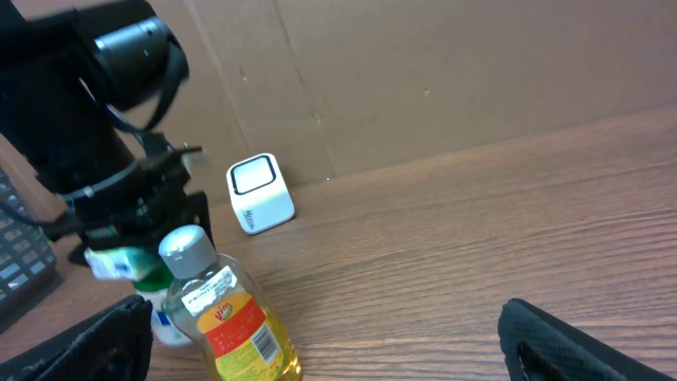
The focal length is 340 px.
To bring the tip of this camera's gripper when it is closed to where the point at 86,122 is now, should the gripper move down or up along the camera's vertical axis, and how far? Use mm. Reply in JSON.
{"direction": "up", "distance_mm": 80}

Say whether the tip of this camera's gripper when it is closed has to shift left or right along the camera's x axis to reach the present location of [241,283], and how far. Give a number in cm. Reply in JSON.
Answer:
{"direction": "left", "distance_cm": 6.6}

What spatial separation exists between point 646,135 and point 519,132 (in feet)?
0.516

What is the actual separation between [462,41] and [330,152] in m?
0.283

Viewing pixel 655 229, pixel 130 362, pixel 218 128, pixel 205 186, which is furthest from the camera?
pixel 205 186

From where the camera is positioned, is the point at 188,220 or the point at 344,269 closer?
the point at 188,220

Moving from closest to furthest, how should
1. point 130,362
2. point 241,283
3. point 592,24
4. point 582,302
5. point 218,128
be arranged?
point 130,362 → point 241,283 → point 582,302 → point 592,24 → point 218,128

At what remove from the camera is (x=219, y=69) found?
1.966 ft

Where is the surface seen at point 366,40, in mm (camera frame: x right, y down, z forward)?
(49, -233, 537)

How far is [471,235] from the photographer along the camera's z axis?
0.389 metres

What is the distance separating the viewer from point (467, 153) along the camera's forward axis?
570 millimetres

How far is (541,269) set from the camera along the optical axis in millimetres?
316

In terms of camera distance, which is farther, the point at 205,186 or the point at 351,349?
the point at 205,186

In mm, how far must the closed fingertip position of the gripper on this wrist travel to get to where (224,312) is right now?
160

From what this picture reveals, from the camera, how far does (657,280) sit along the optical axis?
10.64 inches

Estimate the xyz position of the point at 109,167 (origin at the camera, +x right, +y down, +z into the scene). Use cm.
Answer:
(-16.1, -1.5, 24.2)

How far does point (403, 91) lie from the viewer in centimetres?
56.4

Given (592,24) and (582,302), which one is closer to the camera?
(582,302)

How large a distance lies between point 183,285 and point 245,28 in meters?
0.471

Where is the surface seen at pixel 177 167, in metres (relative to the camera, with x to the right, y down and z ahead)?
(-0.137, -0.019, 0.297)

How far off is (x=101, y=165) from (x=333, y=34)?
16.23 inches

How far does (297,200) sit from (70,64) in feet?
1.390

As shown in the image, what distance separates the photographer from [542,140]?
0.534 metres

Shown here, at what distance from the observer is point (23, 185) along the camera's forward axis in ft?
2.759

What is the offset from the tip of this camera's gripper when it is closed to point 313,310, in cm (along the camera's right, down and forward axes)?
(-2.3, 9.3, 26.6)

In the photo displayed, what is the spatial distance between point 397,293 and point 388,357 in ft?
0.234

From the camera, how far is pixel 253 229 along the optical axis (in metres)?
0.546
